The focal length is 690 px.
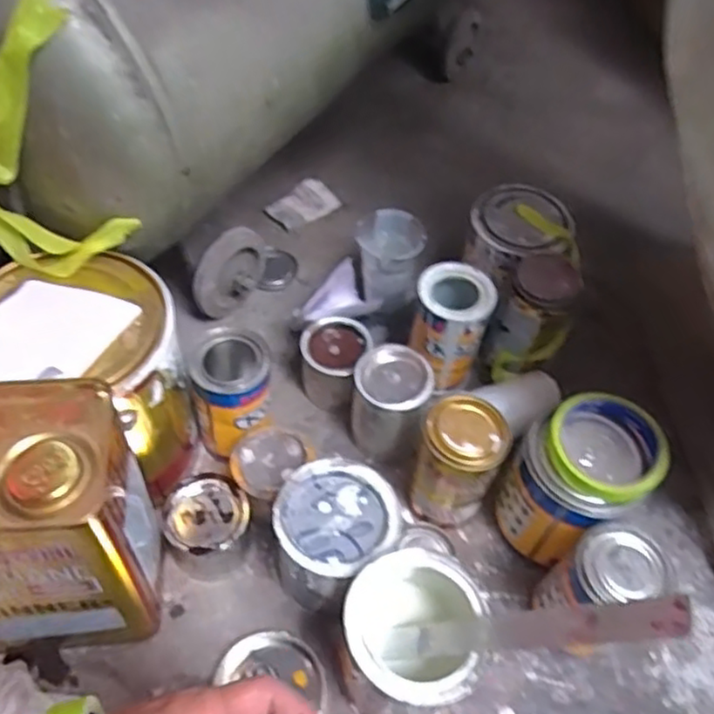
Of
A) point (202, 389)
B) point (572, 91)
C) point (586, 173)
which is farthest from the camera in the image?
point (572, 91)

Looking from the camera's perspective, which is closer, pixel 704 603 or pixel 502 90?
pixel 704 603

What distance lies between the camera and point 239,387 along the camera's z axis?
61.6cm

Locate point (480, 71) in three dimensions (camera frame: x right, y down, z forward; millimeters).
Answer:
(215, -496, 1213)

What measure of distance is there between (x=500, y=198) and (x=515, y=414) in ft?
0.804

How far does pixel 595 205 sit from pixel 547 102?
0.265m

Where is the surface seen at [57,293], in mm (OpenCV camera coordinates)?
(-241, -51, 554)

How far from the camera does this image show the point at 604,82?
120.4 centimetres

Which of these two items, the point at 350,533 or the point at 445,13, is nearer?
the point at 350,533

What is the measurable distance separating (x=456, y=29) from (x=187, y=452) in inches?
31.18

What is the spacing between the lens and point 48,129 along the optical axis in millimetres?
482

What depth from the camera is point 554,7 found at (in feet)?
4.550

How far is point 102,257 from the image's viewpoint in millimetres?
585

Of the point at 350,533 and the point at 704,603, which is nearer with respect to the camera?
the point at 350,533

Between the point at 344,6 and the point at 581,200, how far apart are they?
0.535 metres

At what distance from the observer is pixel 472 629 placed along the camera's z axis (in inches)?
19.75

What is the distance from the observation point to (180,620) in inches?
24.36

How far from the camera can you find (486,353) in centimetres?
78.6

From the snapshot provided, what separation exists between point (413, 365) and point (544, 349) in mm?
147

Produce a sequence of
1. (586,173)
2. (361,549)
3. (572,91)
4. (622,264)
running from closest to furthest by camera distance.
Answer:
1. (361,549)
2. (622,264)
3. (586,173)
4. (572,91)

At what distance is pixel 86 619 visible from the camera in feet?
1.745

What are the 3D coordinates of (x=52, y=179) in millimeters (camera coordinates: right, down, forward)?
(-233, -136, 526)

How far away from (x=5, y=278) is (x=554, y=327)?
0.515 meters
